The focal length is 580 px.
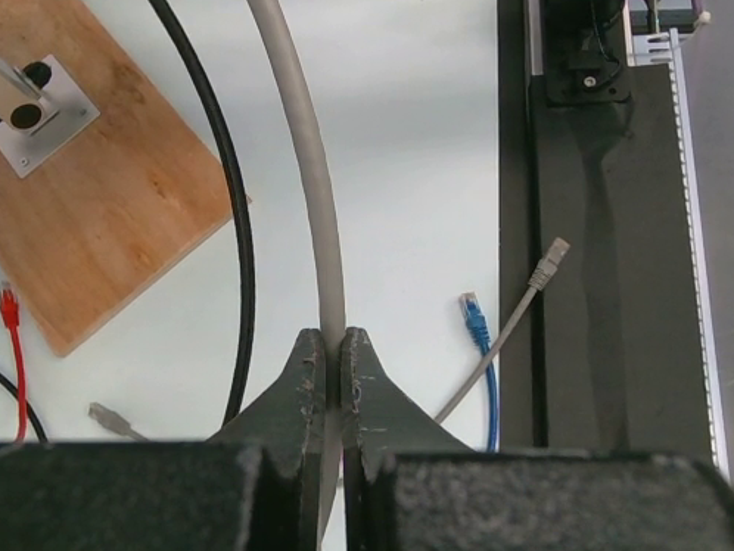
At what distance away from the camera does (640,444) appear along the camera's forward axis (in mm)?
434

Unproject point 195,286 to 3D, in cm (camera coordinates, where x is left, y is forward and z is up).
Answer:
(15.3, 50.6, -1.0)

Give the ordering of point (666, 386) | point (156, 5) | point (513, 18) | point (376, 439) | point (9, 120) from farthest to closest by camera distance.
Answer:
1. point (513, 18)
2. point (9, 120)
3. point (666, 386)
4. point (156, 5)
5. point (376, 439)

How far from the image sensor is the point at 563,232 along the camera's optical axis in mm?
483

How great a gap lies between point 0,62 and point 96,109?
0.302ft

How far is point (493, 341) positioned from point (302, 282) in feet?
0.545

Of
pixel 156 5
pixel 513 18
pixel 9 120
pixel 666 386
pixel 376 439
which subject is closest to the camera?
pixel 376 439

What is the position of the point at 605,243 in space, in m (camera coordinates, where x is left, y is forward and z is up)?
(-0.194, 0.477, 0.026)

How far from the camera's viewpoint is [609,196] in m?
0.486

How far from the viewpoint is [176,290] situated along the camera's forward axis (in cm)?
50.7

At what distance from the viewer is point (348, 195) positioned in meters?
0.515

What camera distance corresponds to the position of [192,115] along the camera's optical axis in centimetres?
55.3

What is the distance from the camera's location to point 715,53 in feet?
1.682

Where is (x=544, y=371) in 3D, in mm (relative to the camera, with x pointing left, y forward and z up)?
(-139, 455, -76)

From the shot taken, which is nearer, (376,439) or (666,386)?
(376,439)

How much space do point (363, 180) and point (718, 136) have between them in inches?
11.87

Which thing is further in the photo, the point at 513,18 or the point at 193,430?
the point at 513,18

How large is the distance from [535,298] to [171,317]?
0.311 meters

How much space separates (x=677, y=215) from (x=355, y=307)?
10.74 inches

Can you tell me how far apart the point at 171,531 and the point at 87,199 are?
1.855ft

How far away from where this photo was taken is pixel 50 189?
537 millimetres

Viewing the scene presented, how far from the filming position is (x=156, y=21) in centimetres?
58.7

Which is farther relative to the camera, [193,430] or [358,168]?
[358,168]
